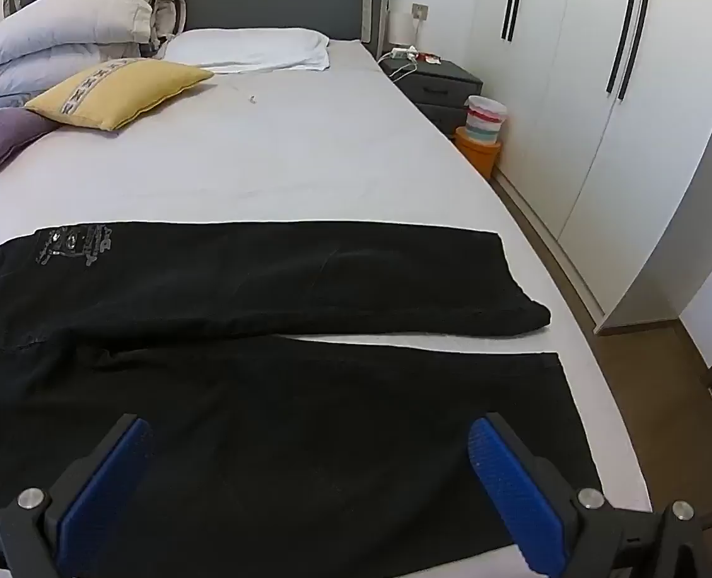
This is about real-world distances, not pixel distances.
Straight-line distance, the spot at (x=136, y=547) to the spot at (x=52, y=135): 103.5 cm.
Measured in 3D, the distance from the spot at (x=82, y=335) to the spot at (x=419, y=502) is 35.0 cm.
Judging by eye, the spot at (x=289, y=269) is 44.2 cm from the camera.
The distance of the spot at (x=352, y=210) from the spot at (x=289, y=269) is about 19.2 cm.
The estimated depth of the spot at (x=136, y=547) from the camera is 21.3 cm.
